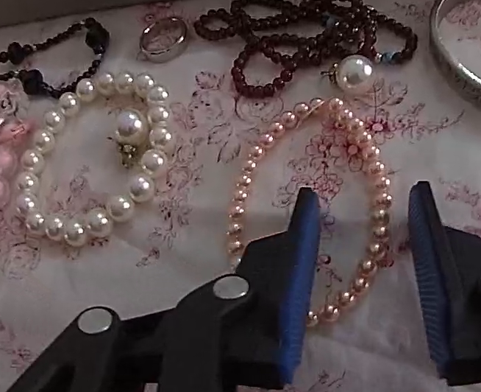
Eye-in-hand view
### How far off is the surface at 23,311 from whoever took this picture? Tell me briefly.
5.7 inches or so.

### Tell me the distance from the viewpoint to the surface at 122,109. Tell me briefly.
It's roughly 6.8 inches from the lens.

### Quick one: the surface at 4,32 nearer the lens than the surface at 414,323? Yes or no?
no

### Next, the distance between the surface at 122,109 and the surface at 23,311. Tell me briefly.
approx 3.4 inches

